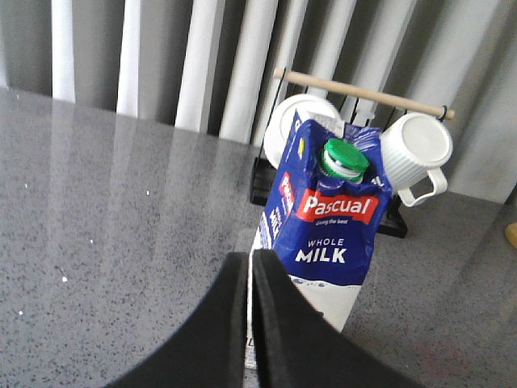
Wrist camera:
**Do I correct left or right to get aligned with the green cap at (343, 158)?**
right

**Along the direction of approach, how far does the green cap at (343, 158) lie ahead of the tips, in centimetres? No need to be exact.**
13 centimetres

